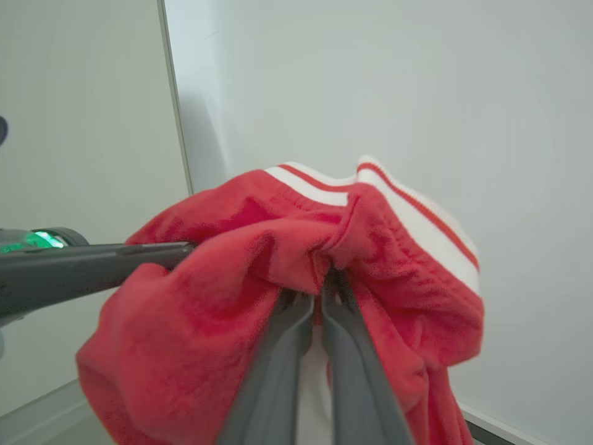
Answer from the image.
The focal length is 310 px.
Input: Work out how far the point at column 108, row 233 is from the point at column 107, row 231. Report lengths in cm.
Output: 0.5 centimeters
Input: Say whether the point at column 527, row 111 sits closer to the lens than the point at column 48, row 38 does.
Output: Yes
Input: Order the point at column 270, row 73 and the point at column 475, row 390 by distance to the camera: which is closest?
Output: The point at column 475, row 390
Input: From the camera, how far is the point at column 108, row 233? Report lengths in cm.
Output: 68.5 centimeters
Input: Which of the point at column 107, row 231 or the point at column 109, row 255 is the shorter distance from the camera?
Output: The point at column 109, row 255
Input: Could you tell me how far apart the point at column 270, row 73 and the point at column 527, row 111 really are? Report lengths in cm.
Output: 53.8 centimeters
